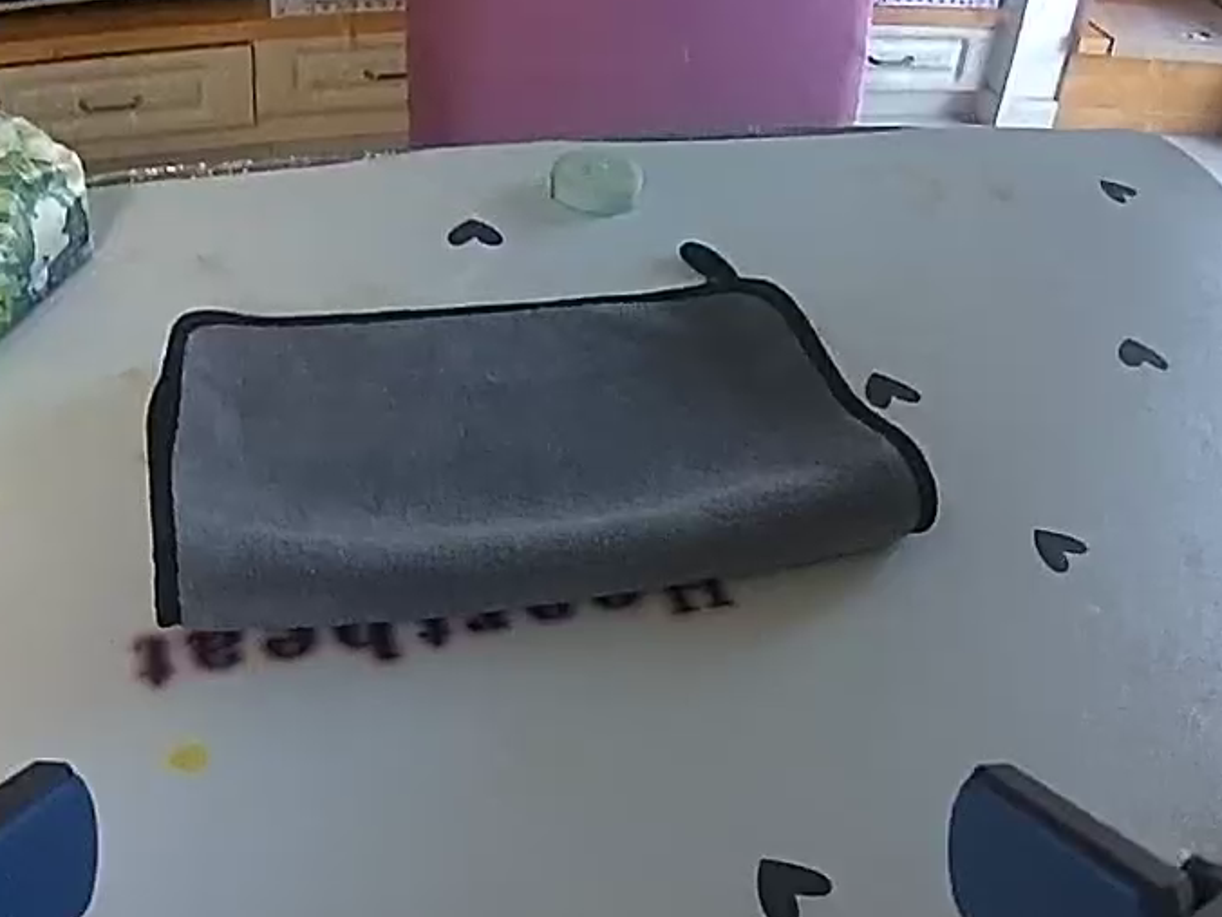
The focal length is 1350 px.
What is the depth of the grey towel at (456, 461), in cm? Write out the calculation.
Actual size ≈ 30.1 cm
Edge pixels: (149, 504), (878, 404)
Apparent size = √((878 - 149)² + (504 - 404)²) = 736 px
Depth = focal length × actual size / apparent size = 1350 × 30.1 / 736 = 55.2 cm
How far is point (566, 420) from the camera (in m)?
0.560
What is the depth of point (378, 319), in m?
0.610
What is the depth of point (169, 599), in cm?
47.1
